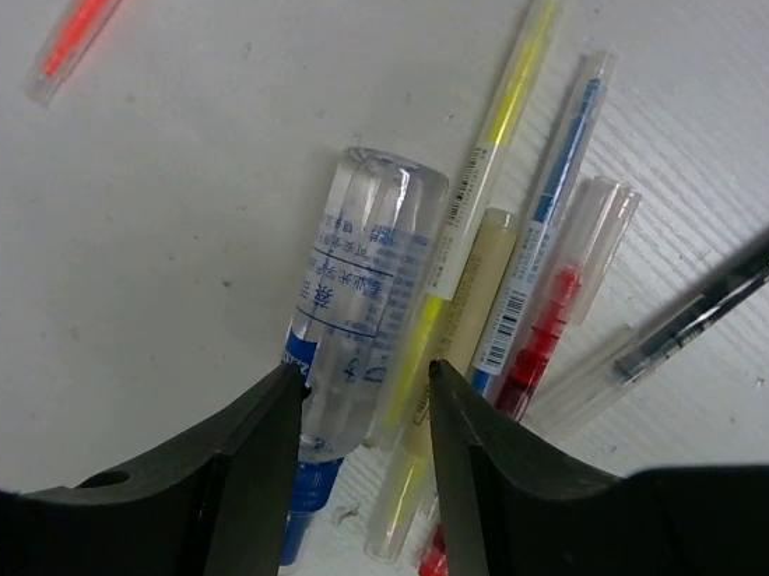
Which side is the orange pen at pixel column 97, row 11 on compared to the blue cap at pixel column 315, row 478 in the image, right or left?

left

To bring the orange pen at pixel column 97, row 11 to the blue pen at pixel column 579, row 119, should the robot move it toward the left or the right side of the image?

right

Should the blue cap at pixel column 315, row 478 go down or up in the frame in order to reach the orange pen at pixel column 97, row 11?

up

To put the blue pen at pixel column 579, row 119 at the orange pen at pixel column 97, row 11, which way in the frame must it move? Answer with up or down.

up

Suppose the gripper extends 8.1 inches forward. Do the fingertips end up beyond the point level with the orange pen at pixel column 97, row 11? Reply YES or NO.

YES

